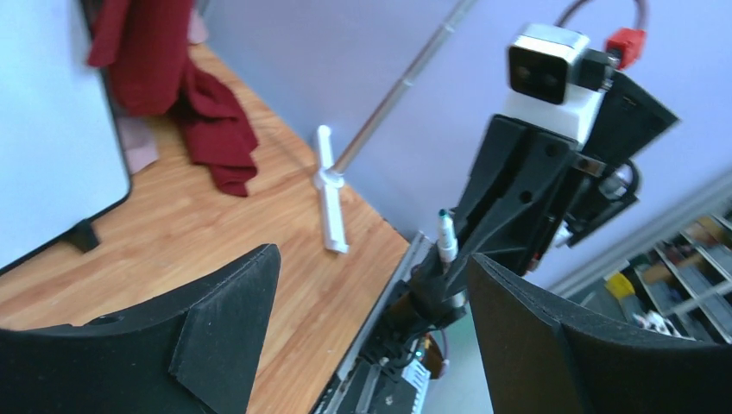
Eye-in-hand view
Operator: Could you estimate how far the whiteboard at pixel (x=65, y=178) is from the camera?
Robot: ~33.2 cm
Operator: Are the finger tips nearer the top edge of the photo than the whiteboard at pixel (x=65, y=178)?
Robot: no
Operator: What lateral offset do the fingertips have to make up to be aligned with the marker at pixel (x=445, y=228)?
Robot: 4.1 cm to the right
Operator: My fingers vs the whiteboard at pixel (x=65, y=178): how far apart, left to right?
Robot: 27.9 cm to the left
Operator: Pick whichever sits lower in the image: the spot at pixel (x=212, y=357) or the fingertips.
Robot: the spot at pixel (x=212, y=357)
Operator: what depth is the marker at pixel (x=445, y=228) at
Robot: ~21.1 cm
